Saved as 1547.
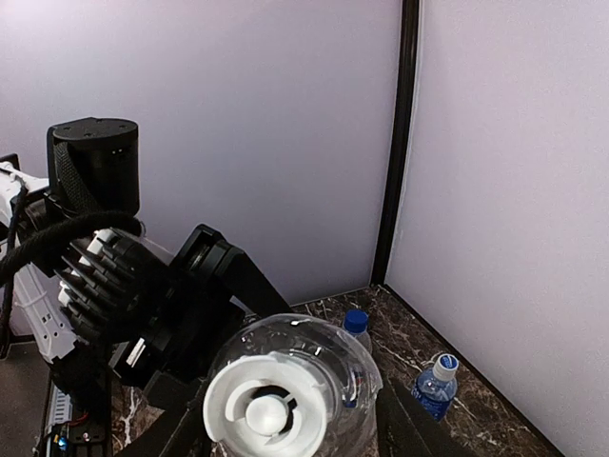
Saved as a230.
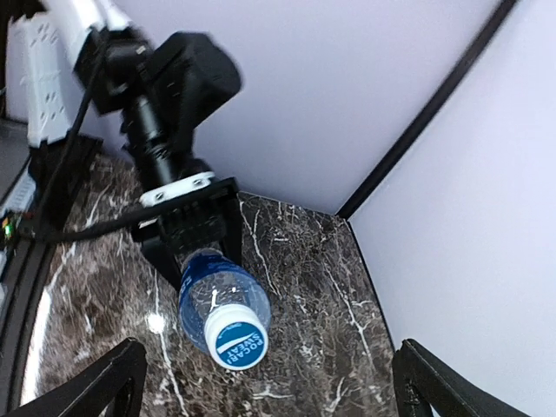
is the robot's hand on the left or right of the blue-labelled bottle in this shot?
right
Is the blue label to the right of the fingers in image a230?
No.
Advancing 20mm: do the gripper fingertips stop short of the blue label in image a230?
Yes.
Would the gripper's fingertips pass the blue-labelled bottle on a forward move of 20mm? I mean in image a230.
No.
